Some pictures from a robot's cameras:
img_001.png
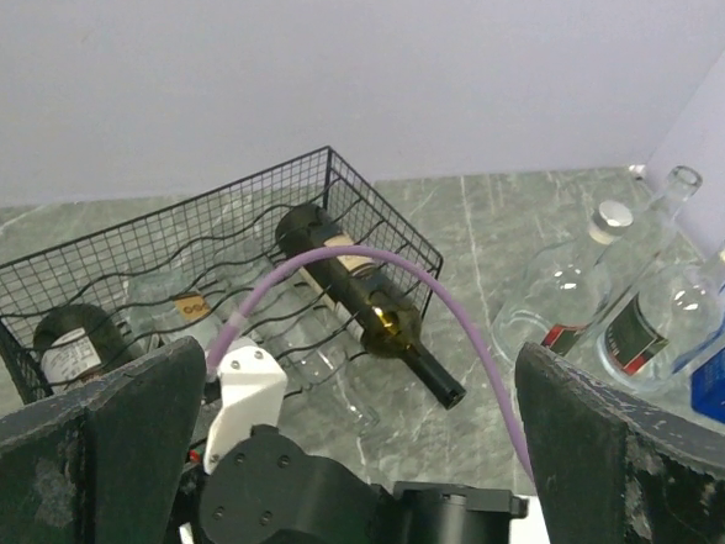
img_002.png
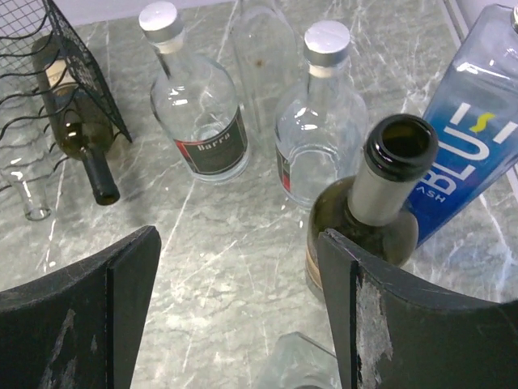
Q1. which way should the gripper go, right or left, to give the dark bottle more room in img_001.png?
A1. right

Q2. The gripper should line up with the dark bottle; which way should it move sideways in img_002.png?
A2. left

